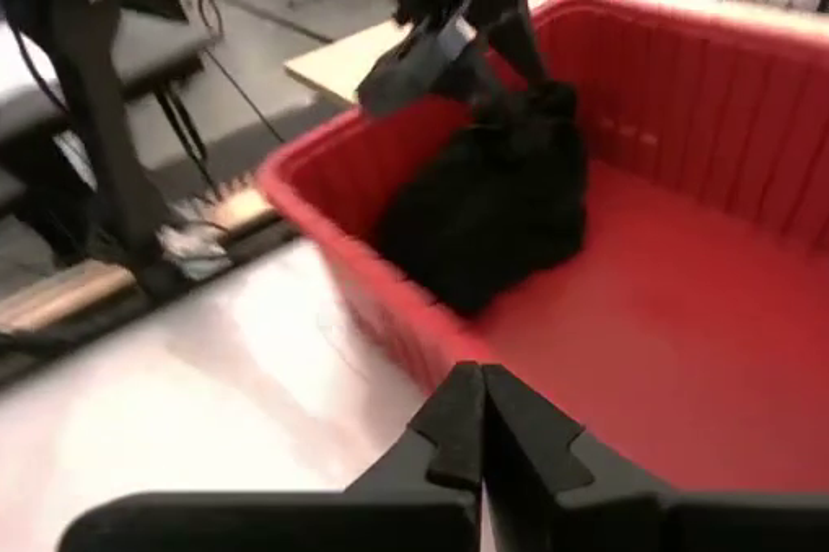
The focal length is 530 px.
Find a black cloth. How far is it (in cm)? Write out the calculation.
Pixel: (482, 222)
Endpoints: (448, 143), (564, 259)
Size in pixels = sqrt((564 - 448)^2 + (259 - 143)^2) = 164 px
Real size ≈ 18.3 cm
Distance from the camera = focal length * real size / size in pixels = 530 * 18.3 / 164 = 59.1 cm
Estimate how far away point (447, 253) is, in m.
0.53
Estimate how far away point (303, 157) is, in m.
0.48
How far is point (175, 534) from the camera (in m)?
0.04
